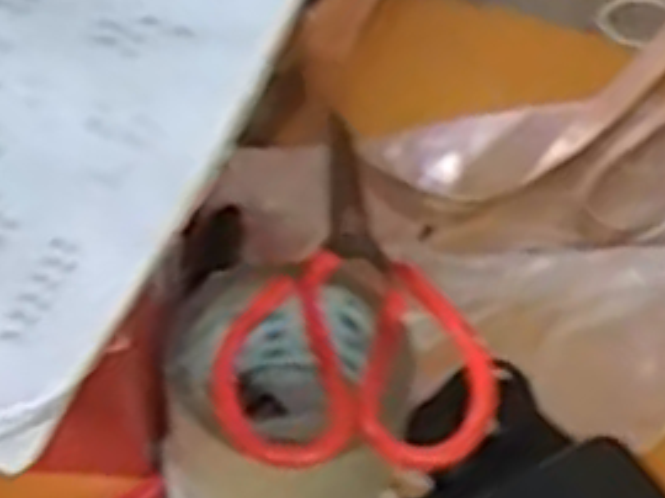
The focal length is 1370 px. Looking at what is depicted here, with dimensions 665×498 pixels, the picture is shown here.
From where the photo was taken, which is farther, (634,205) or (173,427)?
(634,205)

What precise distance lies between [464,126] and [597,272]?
120 mm

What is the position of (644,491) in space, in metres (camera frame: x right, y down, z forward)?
(0.126, 0.098, 0.556)

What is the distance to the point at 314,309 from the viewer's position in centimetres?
56.3

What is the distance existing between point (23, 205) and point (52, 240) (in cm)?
2.2

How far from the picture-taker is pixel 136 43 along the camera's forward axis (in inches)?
22.60

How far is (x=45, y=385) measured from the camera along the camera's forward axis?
0.491 metres

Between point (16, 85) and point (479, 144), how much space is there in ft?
0.813

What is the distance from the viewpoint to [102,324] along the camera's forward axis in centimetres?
50.7

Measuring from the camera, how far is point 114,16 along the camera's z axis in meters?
0.576

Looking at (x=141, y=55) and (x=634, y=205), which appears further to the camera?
(x=634, y=205)

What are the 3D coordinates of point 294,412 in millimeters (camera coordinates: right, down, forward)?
(-17, 72, 602)

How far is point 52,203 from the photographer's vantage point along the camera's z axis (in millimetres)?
541

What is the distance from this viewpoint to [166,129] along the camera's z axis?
55.5 centimetres

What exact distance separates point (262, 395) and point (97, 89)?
0.498 feet

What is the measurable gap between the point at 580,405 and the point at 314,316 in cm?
12.8

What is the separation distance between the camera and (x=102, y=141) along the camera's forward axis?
55.5 cm

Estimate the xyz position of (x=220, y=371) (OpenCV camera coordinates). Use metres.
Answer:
(-0.044, 0.048, 0.537)

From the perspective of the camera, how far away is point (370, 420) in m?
0.520

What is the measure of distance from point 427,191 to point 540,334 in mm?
95
